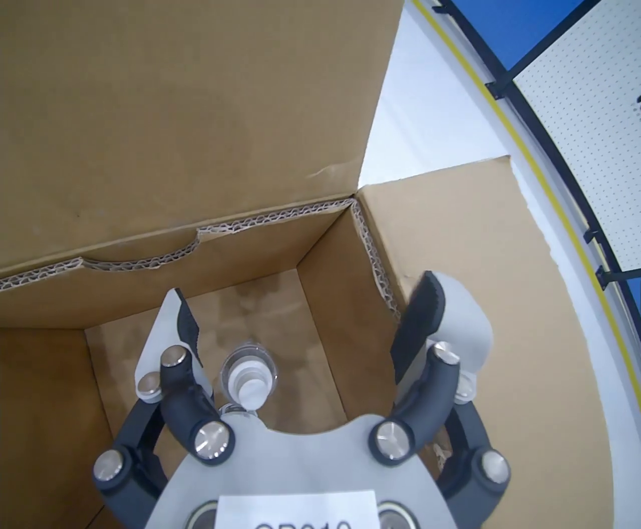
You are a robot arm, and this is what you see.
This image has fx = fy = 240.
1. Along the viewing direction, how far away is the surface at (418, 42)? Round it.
144 cm.
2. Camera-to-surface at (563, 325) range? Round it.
15 cm.
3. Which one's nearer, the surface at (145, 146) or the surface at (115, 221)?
The surface at (145, 146).
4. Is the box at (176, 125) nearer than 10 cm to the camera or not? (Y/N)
Y.
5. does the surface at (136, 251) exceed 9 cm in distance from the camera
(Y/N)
Y.
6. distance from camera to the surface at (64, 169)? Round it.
7 cm.
